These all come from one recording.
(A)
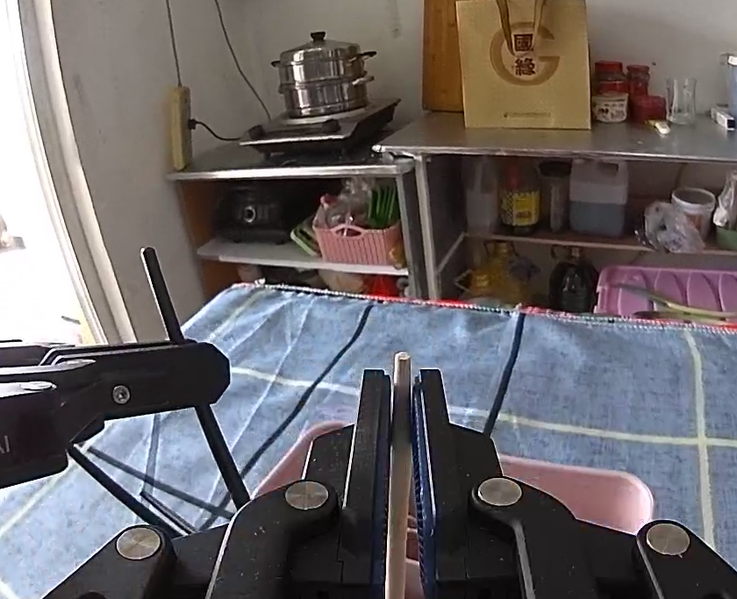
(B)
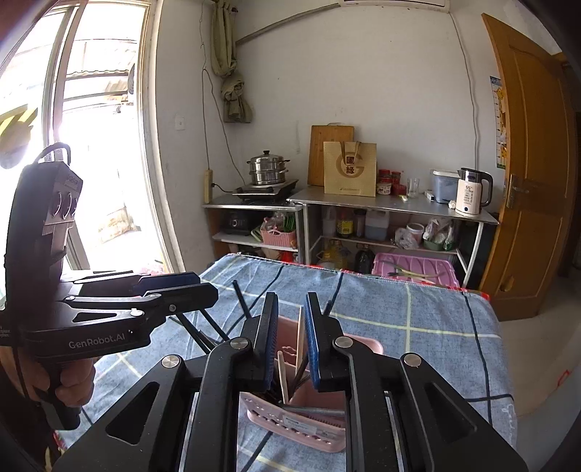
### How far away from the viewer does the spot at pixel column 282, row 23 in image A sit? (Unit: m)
1.58

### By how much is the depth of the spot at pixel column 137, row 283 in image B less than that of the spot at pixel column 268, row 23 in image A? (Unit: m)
1.44

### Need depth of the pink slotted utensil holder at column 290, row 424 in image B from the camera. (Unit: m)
0.19

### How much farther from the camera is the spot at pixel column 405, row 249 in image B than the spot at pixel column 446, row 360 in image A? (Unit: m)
0.86

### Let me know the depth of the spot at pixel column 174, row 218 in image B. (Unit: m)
1.28

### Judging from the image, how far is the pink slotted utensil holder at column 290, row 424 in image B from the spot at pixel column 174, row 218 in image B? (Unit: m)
1.36

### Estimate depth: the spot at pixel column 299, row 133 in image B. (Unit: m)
1.48

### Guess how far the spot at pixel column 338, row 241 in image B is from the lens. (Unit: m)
1.58

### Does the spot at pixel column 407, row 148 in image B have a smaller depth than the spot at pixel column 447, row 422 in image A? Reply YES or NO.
NO

